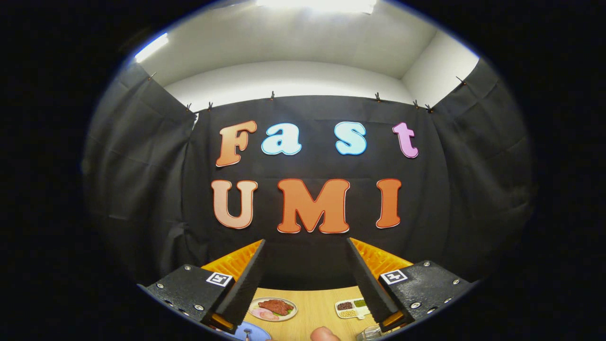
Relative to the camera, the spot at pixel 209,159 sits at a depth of 837 millimeters.
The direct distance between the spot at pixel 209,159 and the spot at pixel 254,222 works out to 535 millimeters.
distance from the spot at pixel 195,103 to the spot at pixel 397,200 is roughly 1713 millimeters
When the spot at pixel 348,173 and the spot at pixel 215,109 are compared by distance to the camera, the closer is the spot at pixel 348,173.
